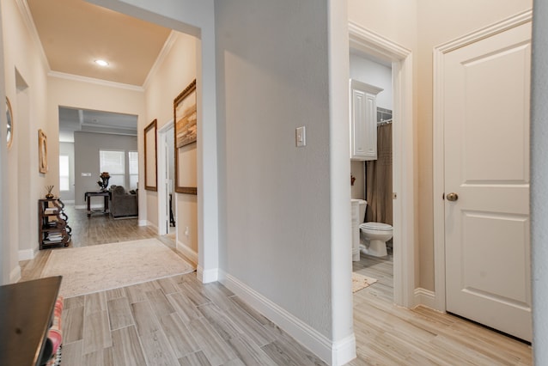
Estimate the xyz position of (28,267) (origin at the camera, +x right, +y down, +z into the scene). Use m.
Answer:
(-2.85, 0.98, 3.08)

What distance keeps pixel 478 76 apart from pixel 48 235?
227 inches

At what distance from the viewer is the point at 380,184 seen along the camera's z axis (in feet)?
12.4

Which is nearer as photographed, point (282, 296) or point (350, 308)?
point (350, 308)

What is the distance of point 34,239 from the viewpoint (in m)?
3.64

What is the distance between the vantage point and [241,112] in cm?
216

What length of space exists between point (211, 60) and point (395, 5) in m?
1.63

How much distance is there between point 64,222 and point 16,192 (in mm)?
1557

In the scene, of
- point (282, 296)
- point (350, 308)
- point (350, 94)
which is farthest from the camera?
point (350, 94)

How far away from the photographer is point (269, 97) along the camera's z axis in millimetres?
1823

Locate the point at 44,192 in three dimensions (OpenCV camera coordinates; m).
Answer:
(-3.81, 0.16, 4.40)

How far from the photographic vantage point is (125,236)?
474cm

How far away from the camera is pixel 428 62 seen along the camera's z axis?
6.75ft

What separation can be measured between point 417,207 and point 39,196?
498 centimetres

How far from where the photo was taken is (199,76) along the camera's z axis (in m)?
2.61

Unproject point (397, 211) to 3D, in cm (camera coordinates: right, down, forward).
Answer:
(96, 22, 206)

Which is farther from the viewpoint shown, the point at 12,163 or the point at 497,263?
the point at 12,163

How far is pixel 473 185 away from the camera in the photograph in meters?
1.85

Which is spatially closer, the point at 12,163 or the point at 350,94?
the point at 12,163

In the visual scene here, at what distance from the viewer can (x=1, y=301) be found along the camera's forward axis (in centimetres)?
75

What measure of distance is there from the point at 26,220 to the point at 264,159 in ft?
11.5

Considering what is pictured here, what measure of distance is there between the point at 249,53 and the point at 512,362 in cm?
254

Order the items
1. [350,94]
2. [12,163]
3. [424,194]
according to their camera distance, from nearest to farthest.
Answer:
[424,194] → [12,163] → [350,94]
